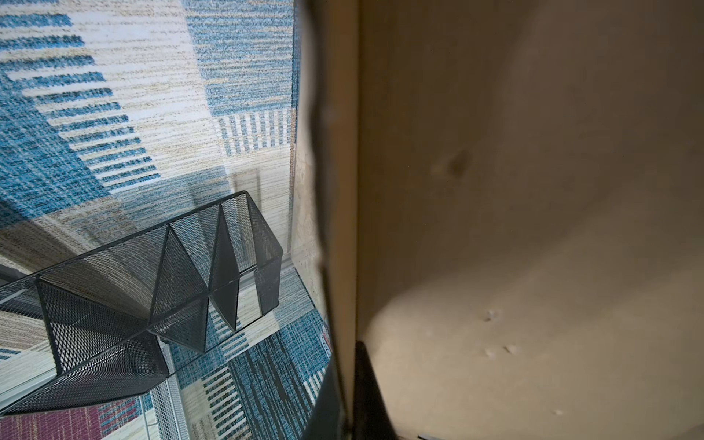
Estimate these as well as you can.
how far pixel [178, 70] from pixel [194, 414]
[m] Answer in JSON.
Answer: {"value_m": 0.674}
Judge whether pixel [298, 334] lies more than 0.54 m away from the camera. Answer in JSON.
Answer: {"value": true}
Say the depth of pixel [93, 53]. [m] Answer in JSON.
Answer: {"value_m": 0.225}
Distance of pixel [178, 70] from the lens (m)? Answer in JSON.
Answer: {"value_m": 0.268}
